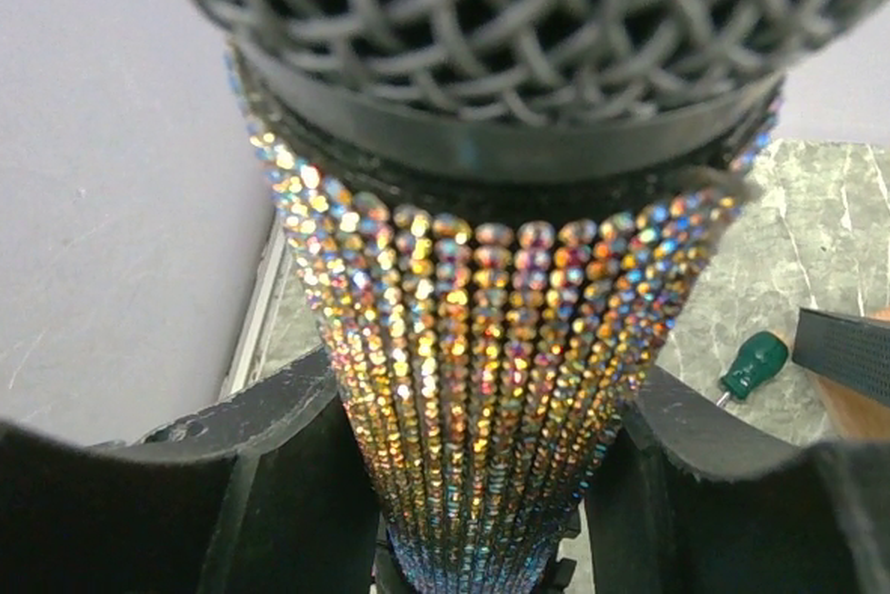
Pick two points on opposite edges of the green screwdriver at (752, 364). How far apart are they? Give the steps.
True span ≈ 6.0 cm
Edges: (722, 390), (781, 340)
Span in the image = √((781 − 722)² + (390 − 340)²) = 77 px
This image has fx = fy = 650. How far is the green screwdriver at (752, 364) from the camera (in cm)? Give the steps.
Depth = focal length × true span / span in the image = 650 × 6.0 / 77 = 50.6 cm
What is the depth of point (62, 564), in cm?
3.0
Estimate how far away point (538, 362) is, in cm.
6.4
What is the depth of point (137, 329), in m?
0.45
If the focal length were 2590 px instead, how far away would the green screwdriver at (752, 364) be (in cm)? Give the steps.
Depth = focal length × true span / span in the image = 2590 × 6.0 / 77 = 201.8 cm
